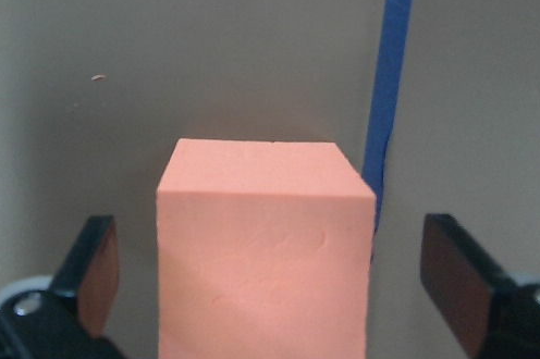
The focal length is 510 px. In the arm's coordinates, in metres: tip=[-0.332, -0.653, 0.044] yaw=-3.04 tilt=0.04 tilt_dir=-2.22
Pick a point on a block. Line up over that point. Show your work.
Block: at (267, 222)
Where the gripper would land: (267, 229)
Error right in the picture ≈ -0.001 m
Error up in the picture ≈ 0.008 m
Picture right, in the arm's axes = (cos(yaw), sin(yaw)) = (cos(-3.04), sin(-3.04)) = (-0.995, -0.101)
Picture up, in the arm's axes = (-sin(yaw), cos(yaw)) = (0.101, -0.995)
Move = error right × picture right + error up × picture up = -0.001 × (-0.995, -0.101) + 0.008 × (0.101, -0.995) = (0.002, -0.008) m
New position = tip + move = (-0.332, -0.653) + (0.002, -0.008) = (-0.330, -0.661) m
Distance to move = √(0.002² + (-0.008)²) = 0.008 m
Lined up before the move (within 0.02 m)? 0.008 < 0.02, so yes
